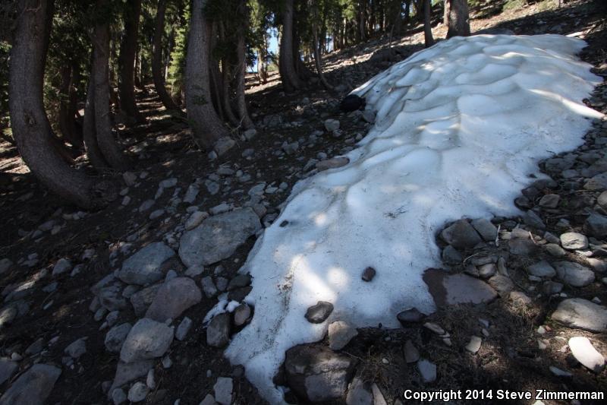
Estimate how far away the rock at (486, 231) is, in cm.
249.4
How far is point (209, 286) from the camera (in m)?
2.906
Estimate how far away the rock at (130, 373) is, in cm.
242.8
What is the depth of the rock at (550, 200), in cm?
264.3
